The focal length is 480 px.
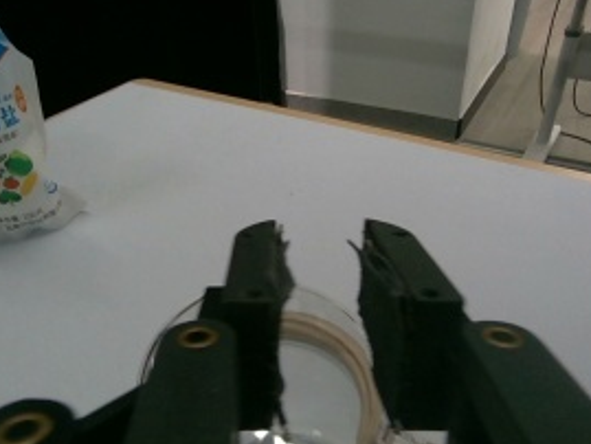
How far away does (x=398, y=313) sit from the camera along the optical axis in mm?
79

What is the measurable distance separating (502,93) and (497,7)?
393 mm

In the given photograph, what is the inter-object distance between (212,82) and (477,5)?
33.93 inches

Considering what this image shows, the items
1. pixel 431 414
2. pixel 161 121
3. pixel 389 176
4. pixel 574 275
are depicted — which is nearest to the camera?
pixel 431 414

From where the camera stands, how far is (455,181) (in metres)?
0.41

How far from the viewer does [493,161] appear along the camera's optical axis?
0.43 m

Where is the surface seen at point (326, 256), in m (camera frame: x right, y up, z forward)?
(0.022, -0.025, 0.346)

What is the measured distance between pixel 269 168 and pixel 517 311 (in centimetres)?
24.7

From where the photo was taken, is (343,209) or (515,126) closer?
(343,209)

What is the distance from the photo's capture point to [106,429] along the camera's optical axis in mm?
61

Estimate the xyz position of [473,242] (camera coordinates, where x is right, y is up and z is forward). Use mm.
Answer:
(128, -15, 348)

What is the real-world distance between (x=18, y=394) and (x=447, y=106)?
168.1cm

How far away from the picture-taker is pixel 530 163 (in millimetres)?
431

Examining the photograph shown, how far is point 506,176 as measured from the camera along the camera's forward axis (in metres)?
0.41

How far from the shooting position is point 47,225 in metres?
0.38

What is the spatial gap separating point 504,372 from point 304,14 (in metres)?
1.84

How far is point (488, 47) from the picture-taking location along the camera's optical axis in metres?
1.85

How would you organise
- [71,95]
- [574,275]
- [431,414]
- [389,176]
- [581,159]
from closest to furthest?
[431,414] < [574,275] < [389,176] < [71,95] < [581,159]

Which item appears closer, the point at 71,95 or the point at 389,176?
the point at 389,176

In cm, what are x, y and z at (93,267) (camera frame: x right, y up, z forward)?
(-15.2, -3.4, 35.2)

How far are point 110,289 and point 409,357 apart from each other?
0.968 feet

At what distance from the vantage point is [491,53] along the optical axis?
191.2 centimetres
